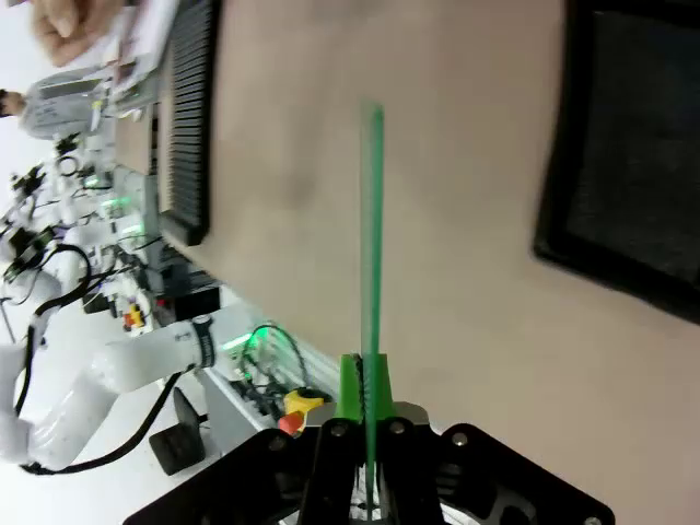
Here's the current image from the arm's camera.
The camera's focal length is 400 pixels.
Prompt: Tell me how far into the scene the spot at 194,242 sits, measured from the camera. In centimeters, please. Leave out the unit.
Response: 66.4

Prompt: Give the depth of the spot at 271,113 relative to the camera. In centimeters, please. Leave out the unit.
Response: 47.9

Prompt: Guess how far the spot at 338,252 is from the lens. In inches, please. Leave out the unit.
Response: 16.9

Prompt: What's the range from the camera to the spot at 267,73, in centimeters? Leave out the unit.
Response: 47.3

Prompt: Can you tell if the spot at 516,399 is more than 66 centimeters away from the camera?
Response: Nope.

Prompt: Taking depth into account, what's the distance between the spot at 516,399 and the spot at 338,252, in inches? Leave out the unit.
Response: 9.4

